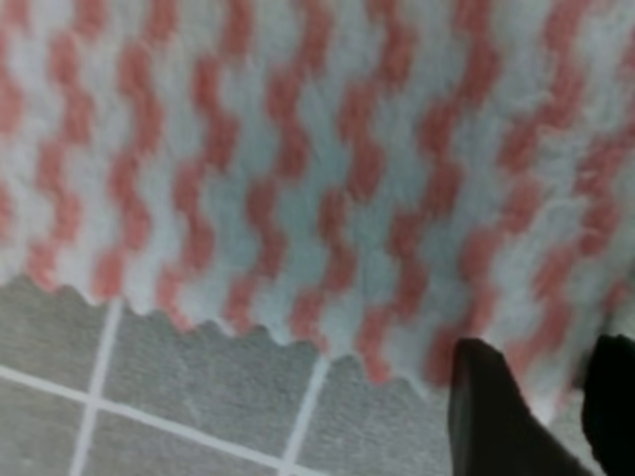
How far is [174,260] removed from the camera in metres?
0.131

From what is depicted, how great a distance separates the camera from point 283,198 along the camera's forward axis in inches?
4.86

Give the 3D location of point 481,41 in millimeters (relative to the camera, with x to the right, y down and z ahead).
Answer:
(32, -39, 110)

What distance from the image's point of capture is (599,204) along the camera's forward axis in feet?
0.378

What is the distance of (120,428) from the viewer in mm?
147

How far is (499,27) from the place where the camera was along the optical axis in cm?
10.9

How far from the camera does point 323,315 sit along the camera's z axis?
131mm

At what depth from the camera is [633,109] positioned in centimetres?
11.1

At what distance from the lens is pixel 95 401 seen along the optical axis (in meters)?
0.145

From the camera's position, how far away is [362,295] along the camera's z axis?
5.05 inches

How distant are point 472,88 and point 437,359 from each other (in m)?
0.056

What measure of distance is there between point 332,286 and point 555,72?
0.059m

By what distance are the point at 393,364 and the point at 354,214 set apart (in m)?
0.035

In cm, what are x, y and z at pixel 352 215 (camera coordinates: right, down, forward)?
(0.9, -0.8, 12.3)

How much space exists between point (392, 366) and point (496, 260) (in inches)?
1.27

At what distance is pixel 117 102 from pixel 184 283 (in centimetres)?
4.0

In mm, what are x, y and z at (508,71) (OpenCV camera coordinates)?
(37, -34, 111)

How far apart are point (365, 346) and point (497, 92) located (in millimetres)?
58
